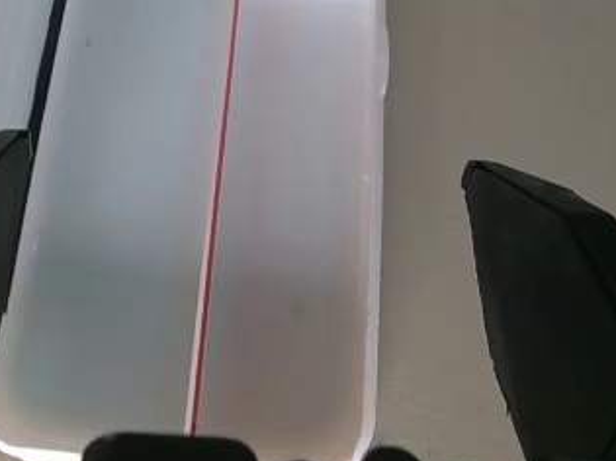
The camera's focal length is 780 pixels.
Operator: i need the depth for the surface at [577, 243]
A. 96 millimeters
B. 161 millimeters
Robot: A
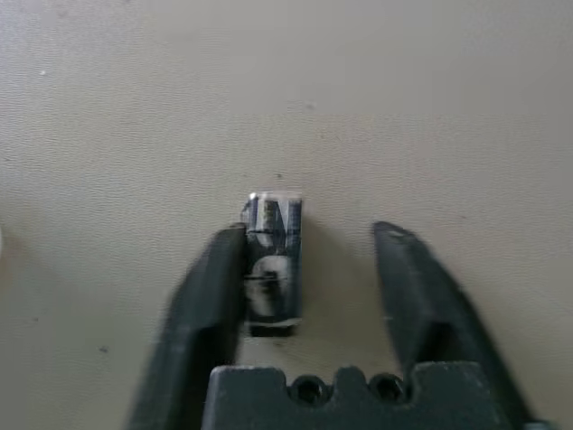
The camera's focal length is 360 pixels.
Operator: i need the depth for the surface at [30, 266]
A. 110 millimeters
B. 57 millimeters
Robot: A
